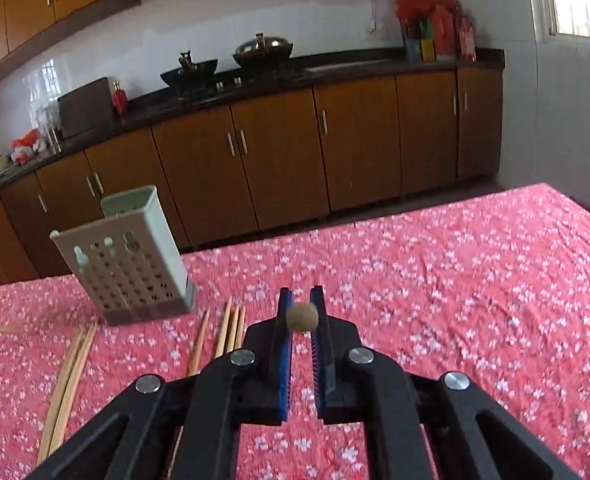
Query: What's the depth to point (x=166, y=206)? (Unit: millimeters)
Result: Somewhere near 1400 millimeters.
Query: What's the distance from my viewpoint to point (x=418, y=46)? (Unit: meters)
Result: Looks like 1.467 meters.
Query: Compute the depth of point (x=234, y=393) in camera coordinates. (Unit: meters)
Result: About 0.070 meters.
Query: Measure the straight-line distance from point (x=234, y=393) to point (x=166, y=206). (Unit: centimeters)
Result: Just about 147.7 centimeters.
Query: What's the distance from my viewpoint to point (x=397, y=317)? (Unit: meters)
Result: Approximately 0.291 meters.
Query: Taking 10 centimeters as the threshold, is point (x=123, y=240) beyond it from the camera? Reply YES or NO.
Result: YES
